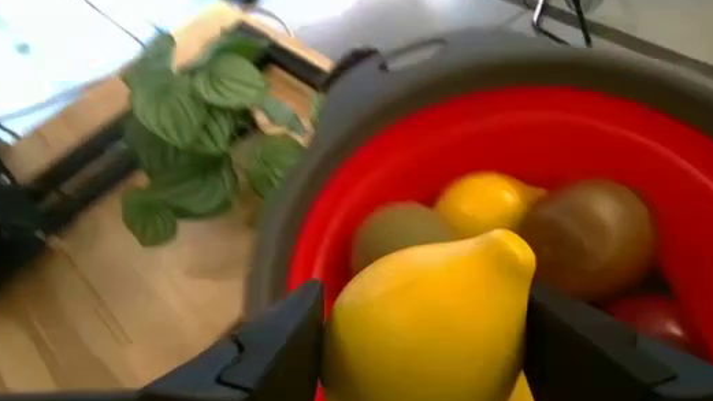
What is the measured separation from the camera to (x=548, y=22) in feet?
5.749

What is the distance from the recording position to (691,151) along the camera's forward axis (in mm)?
168

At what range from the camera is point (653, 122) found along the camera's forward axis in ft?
0.575

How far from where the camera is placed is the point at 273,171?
36.9 centimetres

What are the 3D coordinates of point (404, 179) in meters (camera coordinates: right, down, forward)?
(0.023, -0.010, 0.210)

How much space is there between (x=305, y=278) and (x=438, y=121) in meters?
0.093

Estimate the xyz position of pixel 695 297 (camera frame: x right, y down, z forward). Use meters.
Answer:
(0.129, 0.037, 0.159)

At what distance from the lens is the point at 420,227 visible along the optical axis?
0.174 meters

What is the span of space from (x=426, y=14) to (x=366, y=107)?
75.95 inches

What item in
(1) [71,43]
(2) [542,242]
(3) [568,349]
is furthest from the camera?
(1) [71,43]

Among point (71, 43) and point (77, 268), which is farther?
point (71, 43)

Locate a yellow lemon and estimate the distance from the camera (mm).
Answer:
[427,334], 84 mm

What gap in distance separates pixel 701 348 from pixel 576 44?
1.767 m

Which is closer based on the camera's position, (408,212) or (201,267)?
(408,212)

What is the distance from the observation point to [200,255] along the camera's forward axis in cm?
42.9

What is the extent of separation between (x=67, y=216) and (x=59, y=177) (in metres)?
0.056

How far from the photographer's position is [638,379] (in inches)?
2.28

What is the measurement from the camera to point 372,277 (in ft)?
0.313
